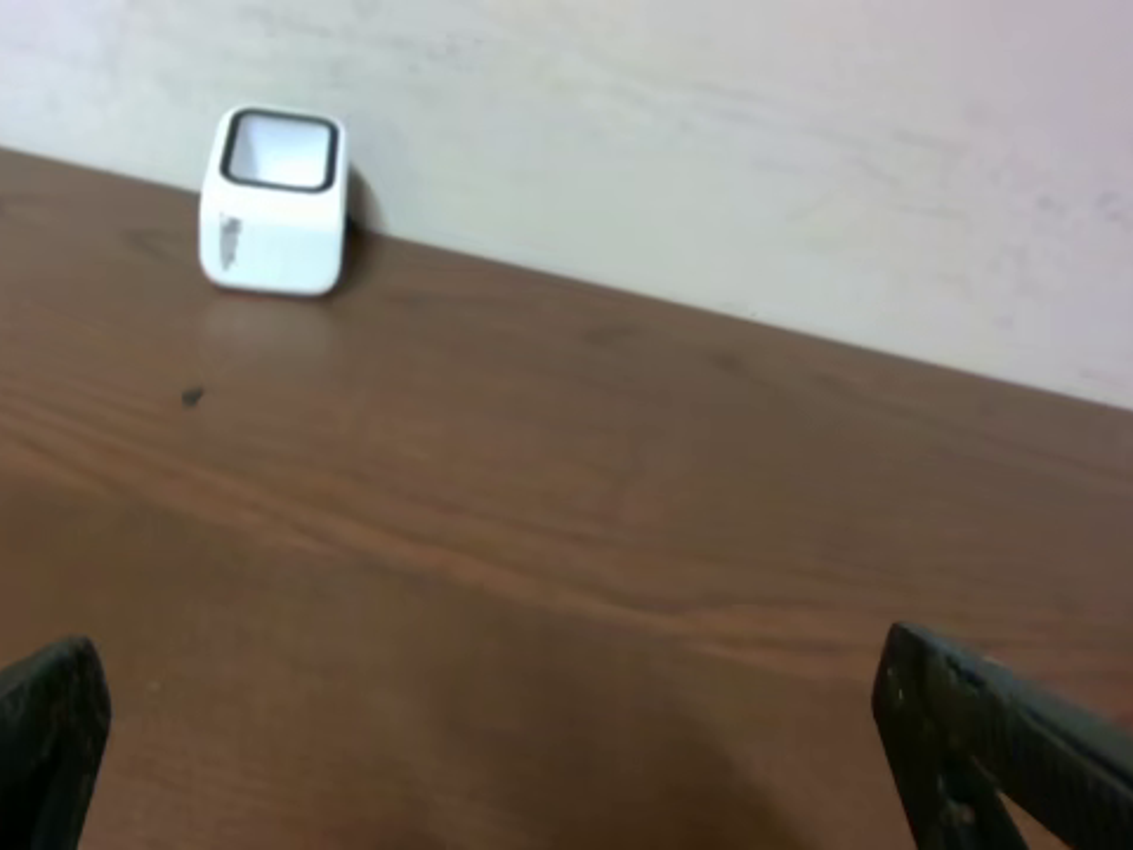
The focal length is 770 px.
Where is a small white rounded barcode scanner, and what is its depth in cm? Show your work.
Pixel: (277, 173)
Edges: (201, 193), (344, 208)
Size in pixels = √((344 - 201)² + (208 - 193)²) = 144 px
Real size ≈ 8.6 cm
Distance = focal length × real size / size in pixels = 770 × 8.6 / 144 = 46.0 cm
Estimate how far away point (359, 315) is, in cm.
48.7
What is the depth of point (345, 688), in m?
0.27
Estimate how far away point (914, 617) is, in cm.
34.0
